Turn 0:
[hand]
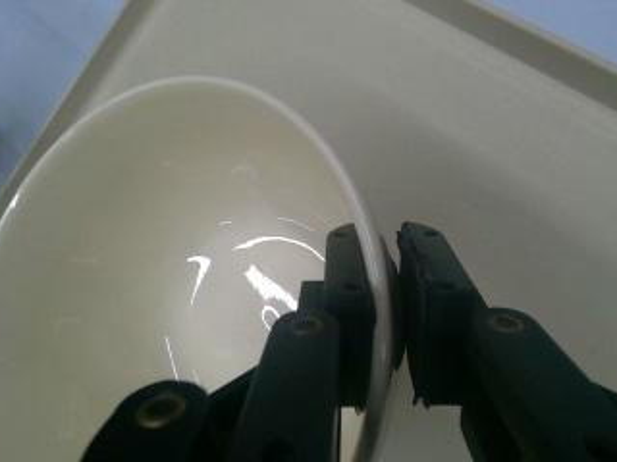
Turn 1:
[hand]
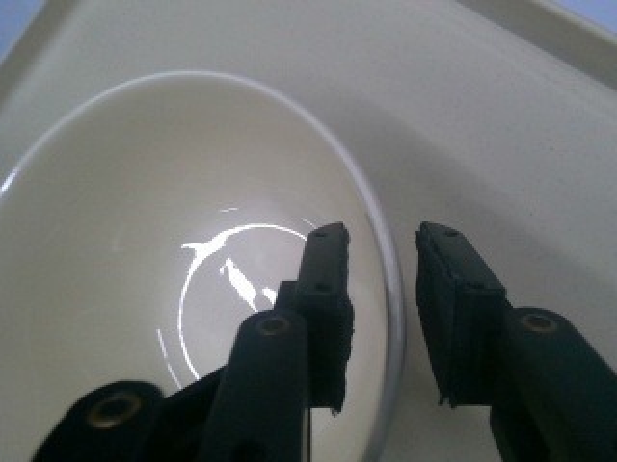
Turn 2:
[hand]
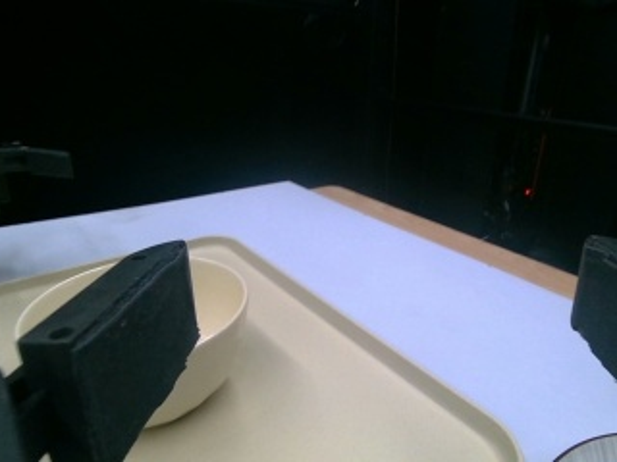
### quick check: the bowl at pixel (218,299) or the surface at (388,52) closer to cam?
the bowl at pixel (218,299)

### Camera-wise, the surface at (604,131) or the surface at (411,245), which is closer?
the surface at (411,245)

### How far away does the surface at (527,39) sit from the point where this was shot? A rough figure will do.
64 inches

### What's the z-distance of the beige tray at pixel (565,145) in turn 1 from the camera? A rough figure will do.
5 inches

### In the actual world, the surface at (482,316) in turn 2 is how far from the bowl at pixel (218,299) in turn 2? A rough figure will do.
9 inches

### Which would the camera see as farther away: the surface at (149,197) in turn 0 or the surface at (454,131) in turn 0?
the surface at (454,131) in turn 0

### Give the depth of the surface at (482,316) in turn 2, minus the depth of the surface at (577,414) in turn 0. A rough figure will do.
12 inches

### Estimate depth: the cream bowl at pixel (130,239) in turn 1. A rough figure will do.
5 inches

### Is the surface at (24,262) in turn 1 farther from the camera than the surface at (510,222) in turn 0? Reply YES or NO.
NO

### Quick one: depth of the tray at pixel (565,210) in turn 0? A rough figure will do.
6 inches

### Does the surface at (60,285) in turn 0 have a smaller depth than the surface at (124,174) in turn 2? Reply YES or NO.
YES

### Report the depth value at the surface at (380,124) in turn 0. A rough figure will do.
7 inches

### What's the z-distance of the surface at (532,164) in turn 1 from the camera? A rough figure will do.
5 inches

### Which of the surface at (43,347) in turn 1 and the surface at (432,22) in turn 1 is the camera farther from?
the surface at (432,22) in turn 1

